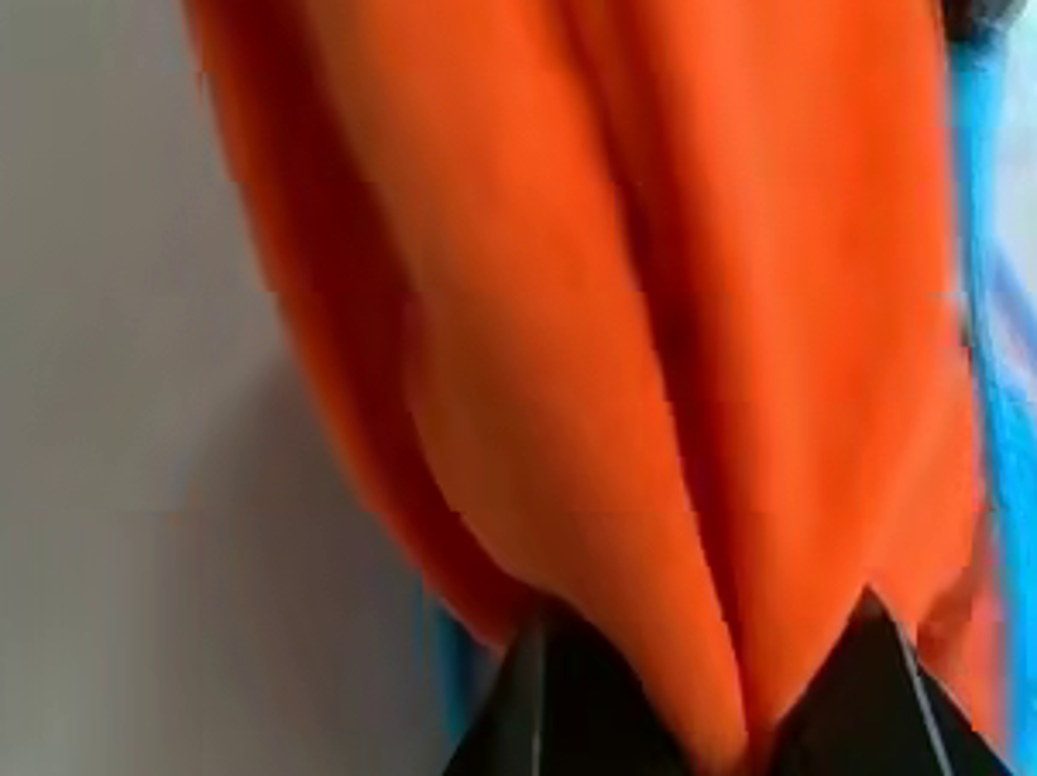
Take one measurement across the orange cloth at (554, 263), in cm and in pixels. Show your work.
Real span ≈ 4.2 cm
Opposite edges: (275, 290), (948, 226)
Span in pixels = √((948 - 275)² + (290 - 226)²) = 676 px
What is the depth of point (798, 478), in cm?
7.1
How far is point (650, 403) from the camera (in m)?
0.068
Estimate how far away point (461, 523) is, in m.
0.084
